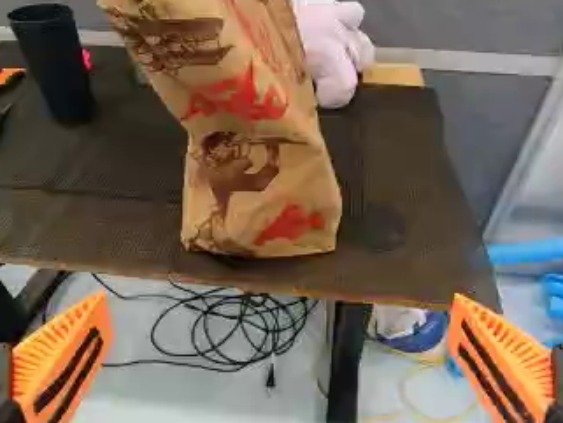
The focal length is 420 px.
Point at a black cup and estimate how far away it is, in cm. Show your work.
Pixel: (44, 27)
Endpoints: (31, 69), (82, 56)
Apparent size = sqrt((82 - 31)**2 + (69 - 56)**2) = 53 px
True size ~ 7.6 cm
Depth = focal length * true size / apparent size = 420 * 7.6 / 53 = 60.2 cm
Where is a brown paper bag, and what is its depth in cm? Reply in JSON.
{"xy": [200, 7], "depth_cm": 27.3}
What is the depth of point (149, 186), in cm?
59.8
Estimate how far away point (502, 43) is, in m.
0.896
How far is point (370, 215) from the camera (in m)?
0.560
